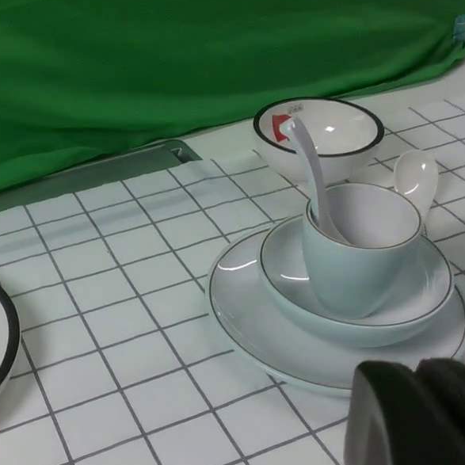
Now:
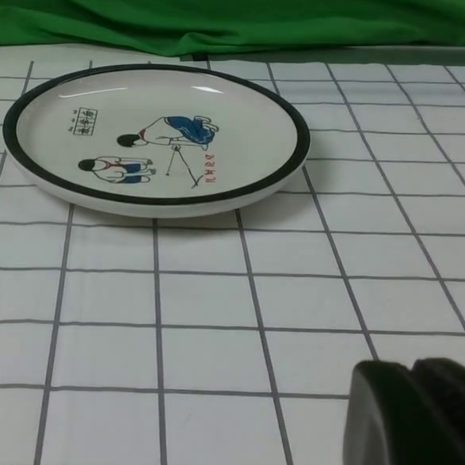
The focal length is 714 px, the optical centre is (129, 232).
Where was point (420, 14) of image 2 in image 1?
[92, 135]
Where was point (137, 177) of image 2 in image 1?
out of view
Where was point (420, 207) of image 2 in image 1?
[120, 357]
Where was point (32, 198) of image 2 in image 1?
out of view
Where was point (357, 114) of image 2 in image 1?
[58, 262]
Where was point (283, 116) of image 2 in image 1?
out of view
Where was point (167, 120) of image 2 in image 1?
out of view
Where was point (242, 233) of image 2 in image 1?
out of view
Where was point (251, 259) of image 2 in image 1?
out of view
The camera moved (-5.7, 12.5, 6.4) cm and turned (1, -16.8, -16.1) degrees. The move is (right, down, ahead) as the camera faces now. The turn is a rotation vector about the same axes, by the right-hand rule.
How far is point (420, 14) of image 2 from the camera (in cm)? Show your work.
Match in image 1: (92, 135)
Lens distortion: small
With the camera's turn undone = (92, 135) rotated by (-1, 16.8, 16.1) degrees = (330, 168)
Disparity in y = 168 - 14 = 154 px
Pixels from centre = 168 - 232 = -64 px
Depth = (focal length * move down - pixels from centre * move ahead) / disparity = (714 * 12.5 - (-64) * 6.4) / 154 = (8925 - (-409.6)) / 154 = 9334.6 / 154 = 60.6 cm
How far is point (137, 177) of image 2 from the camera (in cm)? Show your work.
Match in image 1: out of view, so can't triangulate
Depth ~ 42.3 cm
